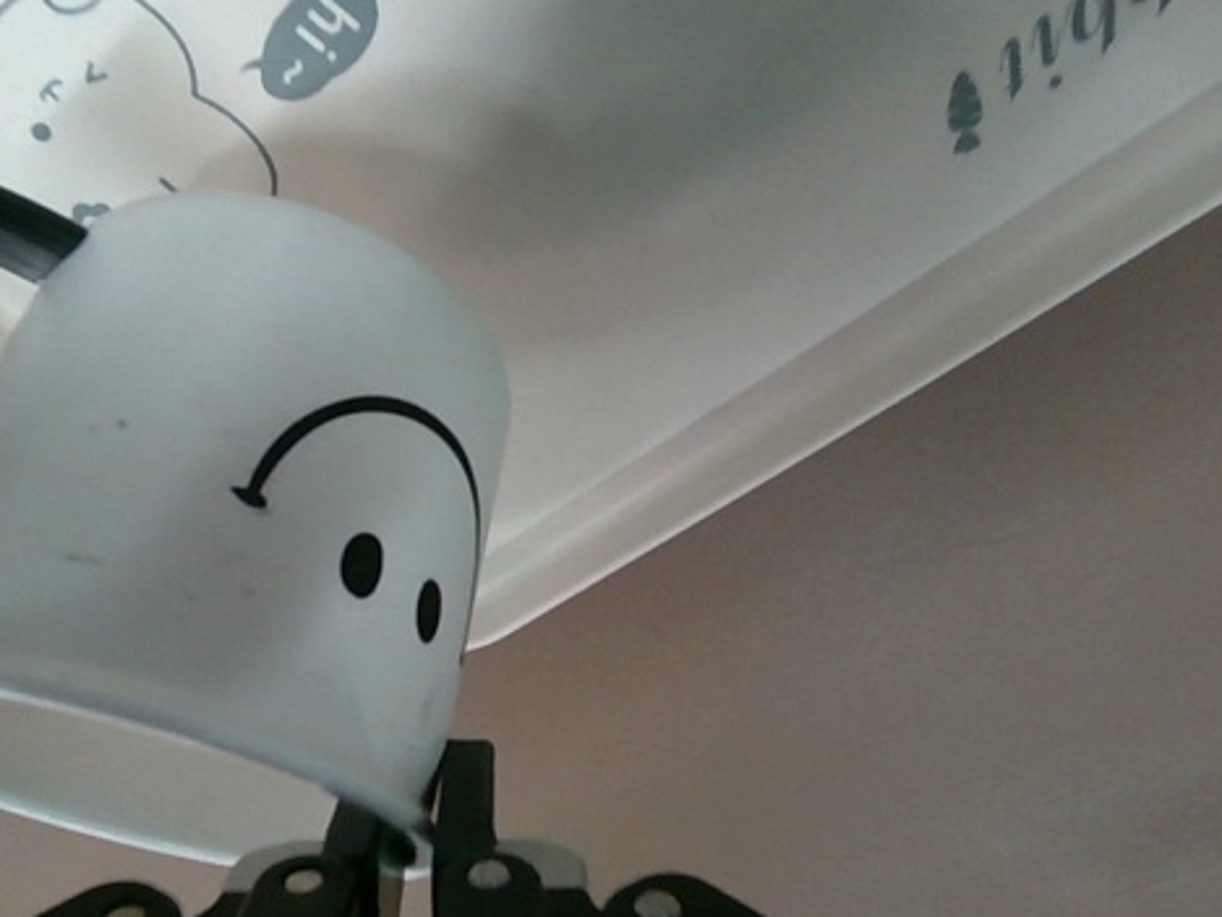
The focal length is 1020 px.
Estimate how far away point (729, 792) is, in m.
0.334
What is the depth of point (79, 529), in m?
0.113
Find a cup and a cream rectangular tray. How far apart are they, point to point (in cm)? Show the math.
Cup: at (163, 620), depth ~ 11.0 cm
Cream rectangular tray: at (727, 77), depth ~ 20.0 cm
Offset across the image ~ 12.2 cm
Depth offset = 20.0 - 11.0 = 9.0 cm
Straight-line distance = sqrt(offset across the image**2 + depth offset**2) = sqrt(12.2**2 + 9.0**2) = 15.2 cm
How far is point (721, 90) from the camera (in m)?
0.202
